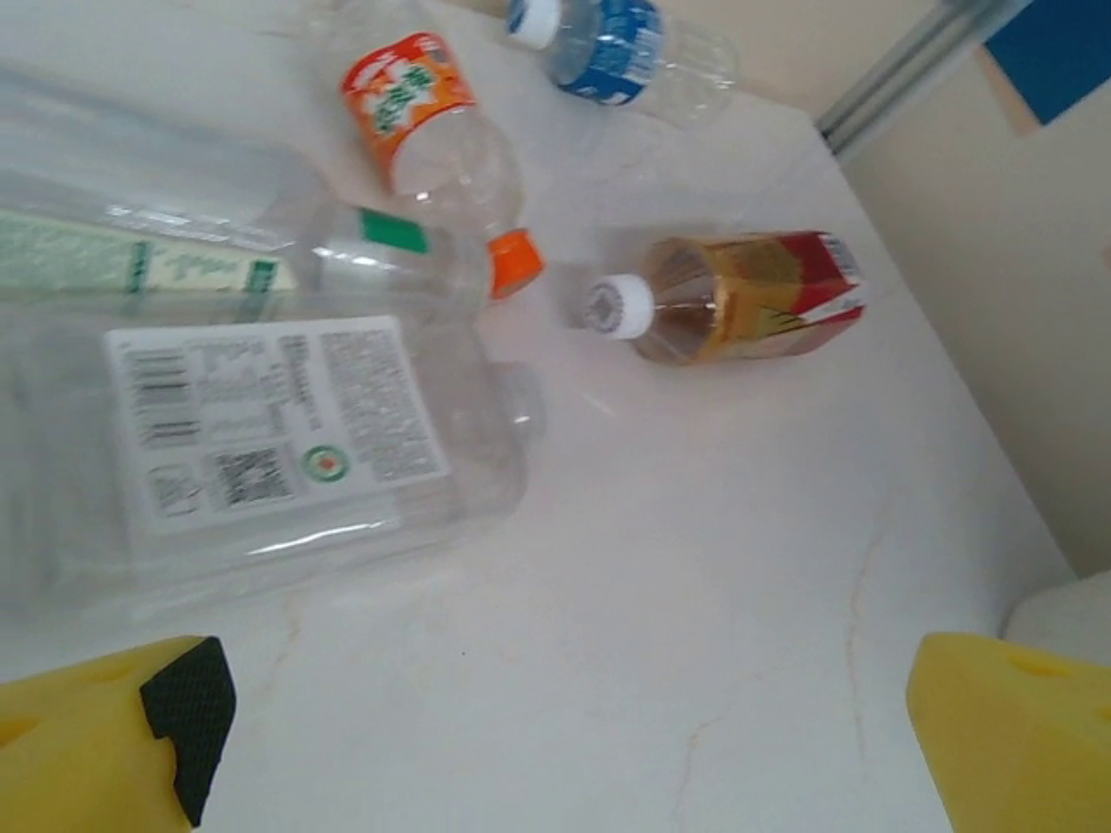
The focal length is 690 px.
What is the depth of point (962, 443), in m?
0.51
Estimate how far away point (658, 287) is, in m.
0.34
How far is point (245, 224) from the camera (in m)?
0.21
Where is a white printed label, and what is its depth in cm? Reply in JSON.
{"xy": [252, 420], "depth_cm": 19.2}
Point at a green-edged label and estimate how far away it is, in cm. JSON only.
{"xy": [387, 229], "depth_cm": 25.5}
